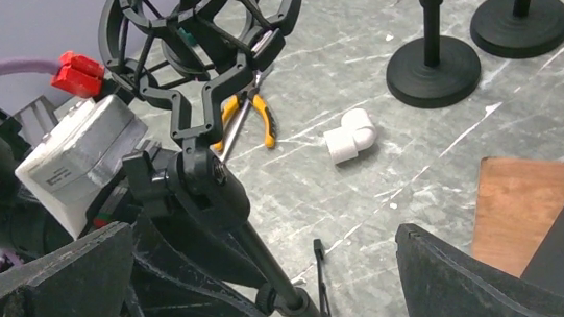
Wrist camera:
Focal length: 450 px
Measured left/right from the fingertips, the white pipe elbow sits 8.2 centimeters right.
The approach-axis offset between the TCP and the white pipe elbow is 26.8 centimeters.
To bring the tool in line with the wooden board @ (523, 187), nudge it right.
To be level with the wooden board, the gripper must still advance 18.9 centimeters.
